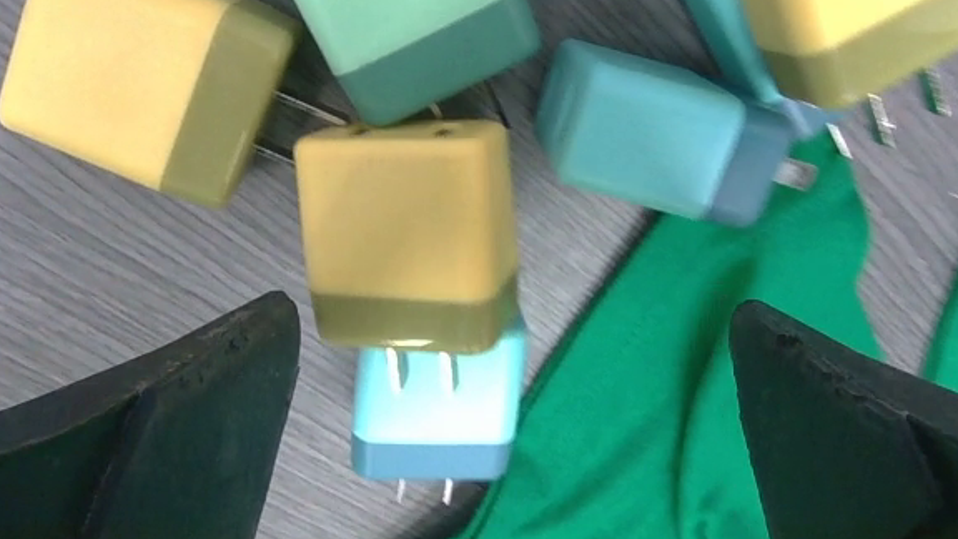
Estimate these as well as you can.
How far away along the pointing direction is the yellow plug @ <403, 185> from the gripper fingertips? 1.0 centimetres along the approach axis.
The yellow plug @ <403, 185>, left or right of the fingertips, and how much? Maybe 2.0 centimetres to the left.
